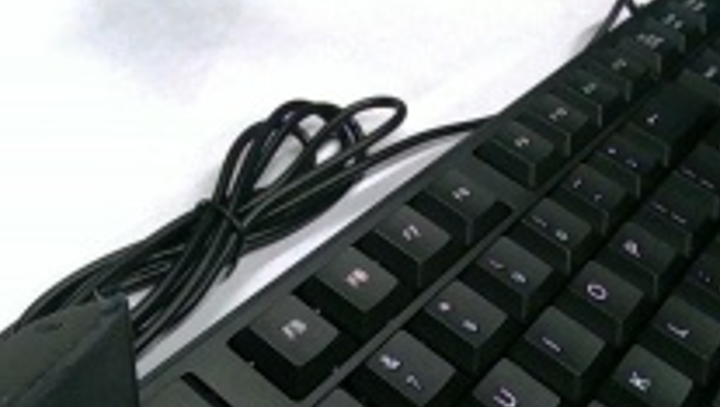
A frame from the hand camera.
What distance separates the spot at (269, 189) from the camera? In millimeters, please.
It's roughly 200mm from the lens.

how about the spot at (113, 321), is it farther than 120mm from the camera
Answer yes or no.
No

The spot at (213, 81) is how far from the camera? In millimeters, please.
243mm or so.

